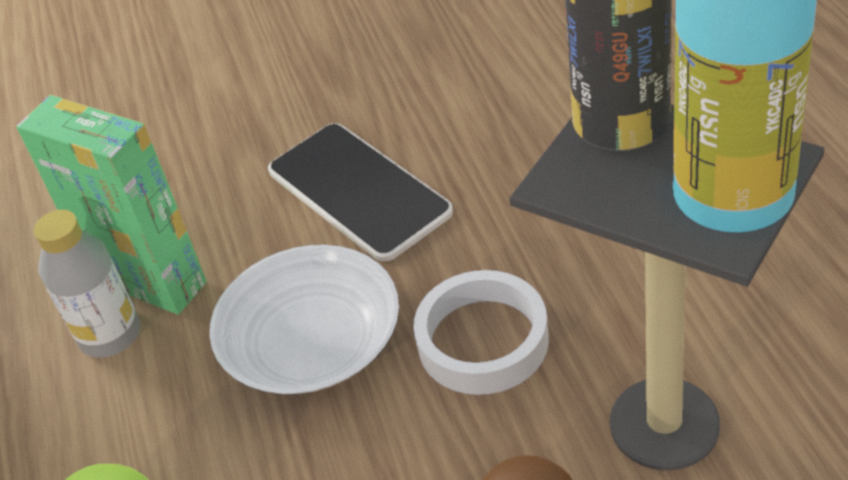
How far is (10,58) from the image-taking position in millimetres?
1213

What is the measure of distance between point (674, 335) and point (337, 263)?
296mm

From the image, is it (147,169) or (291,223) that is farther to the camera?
(291,223)

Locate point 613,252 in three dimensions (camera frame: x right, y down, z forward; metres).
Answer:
(0.143, 0.009, 0.930)

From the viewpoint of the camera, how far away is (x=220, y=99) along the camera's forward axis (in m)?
1.123

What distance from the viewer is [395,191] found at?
996 millimetres

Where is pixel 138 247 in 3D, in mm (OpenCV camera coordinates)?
(-208, 5, 900)

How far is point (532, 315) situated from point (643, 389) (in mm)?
98

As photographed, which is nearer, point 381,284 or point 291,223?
point 381,284

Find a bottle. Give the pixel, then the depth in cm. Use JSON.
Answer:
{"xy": [85, 286], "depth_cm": 87.4}

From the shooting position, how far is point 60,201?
2.994ft

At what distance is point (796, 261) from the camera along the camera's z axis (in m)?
0.900

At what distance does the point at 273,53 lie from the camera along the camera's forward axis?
1.160 m

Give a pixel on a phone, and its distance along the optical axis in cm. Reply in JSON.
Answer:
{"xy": [361, 191], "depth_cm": 100.2}

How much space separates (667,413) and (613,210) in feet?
0.676

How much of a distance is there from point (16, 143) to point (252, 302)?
1.103 ft

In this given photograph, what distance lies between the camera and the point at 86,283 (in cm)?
87.3

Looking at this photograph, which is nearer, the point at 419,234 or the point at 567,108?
the point at 419,234

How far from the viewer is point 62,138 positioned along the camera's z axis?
84.9 centimetres
